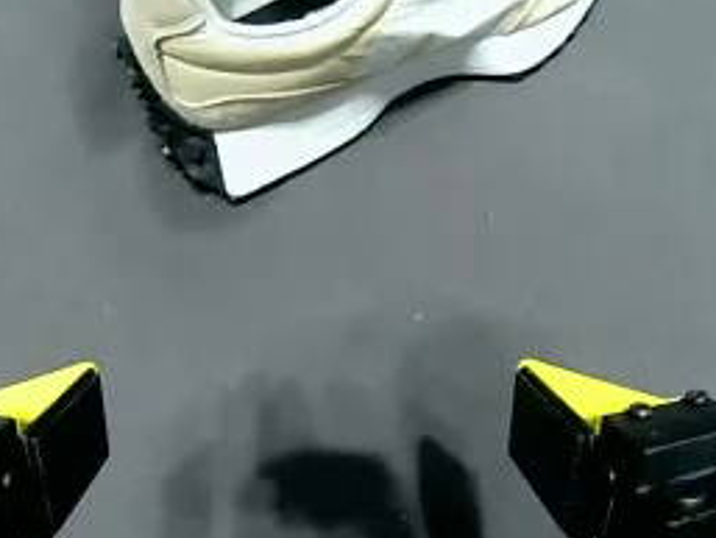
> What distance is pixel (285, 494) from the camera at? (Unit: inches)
9.0
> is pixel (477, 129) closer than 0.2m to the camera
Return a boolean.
false
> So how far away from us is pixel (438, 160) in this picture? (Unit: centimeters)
27.1
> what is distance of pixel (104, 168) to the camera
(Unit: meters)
0.277
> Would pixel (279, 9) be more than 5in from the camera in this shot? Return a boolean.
true
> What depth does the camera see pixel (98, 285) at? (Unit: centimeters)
25.8
